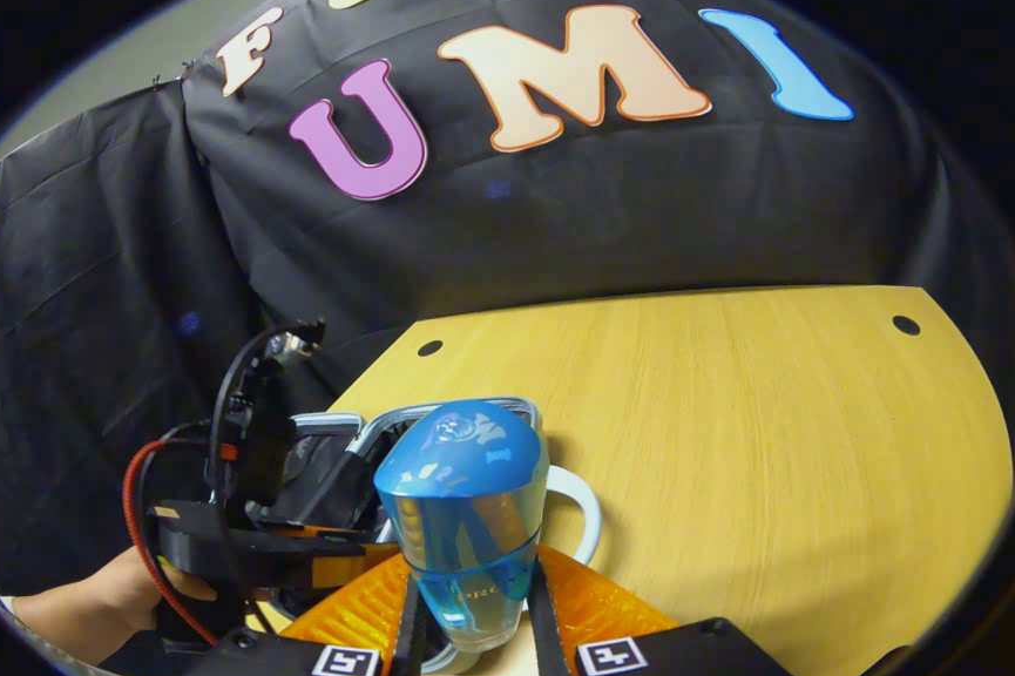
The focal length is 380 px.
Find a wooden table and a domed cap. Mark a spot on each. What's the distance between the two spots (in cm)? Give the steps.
Wooden table: at (719, 424), depth ≈ 35.9 cm
Domed cap: at (461, 452), depth ≈ 8.3 cm
Offset across the image ≈ 27.8 cm
Depth offset = 35.9 - 8.3 = 27.6 cm
Total distance = √(offset across the image² + depth offset²) = √(27.8² + 27.6²) = 39.2 cm
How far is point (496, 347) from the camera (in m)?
0.68
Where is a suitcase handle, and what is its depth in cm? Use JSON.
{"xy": [584, 506], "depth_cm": 29.3}
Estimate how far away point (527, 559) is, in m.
0.10
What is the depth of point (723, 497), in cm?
29.0
